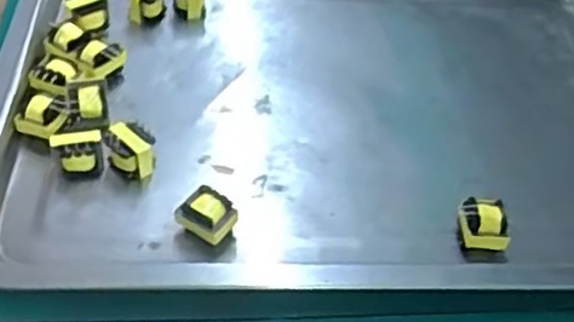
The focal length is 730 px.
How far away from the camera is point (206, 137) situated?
392 millimetres

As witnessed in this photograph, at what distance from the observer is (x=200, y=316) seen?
31.1cm

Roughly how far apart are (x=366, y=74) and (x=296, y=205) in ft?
0.364

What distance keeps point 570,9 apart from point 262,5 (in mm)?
204

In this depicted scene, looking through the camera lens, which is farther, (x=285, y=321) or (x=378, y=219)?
(x=378, y=219)

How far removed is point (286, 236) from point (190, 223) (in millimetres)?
47

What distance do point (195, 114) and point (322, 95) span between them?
0.074m

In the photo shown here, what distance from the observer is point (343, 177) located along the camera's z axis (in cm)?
37.5

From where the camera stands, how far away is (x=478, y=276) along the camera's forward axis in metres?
0.314

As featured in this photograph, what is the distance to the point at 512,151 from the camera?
1.290 feet

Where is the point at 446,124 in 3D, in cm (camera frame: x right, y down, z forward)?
(8.8, -2.0, 40.7)

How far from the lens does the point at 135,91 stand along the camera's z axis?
0.420 metres

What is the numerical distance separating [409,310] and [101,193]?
162mm

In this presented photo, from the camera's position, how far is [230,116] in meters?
0.404

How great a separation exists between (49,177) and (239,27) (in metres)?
0.162

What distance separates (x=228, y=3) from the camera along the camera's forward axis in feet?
1.578

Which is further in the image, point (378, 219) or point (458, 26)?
point (458, 26)

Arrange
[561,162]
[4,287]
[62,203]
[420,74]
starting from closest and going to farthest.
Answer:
[4,287] → [62,203] → [561,162] → [420,74]

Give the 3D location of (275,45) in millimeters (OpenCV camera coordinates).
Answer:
(-7, -71, 450)

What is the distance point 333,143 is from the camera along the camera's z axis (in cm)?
39.2

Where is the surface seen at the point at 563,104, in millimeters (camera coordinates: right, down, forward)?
(159, -32, 421)

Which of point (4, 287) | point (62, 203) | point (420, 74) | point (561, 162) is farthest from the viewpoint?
point (420, 74)

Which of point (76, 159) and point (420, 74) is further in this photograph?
point (420, 74)
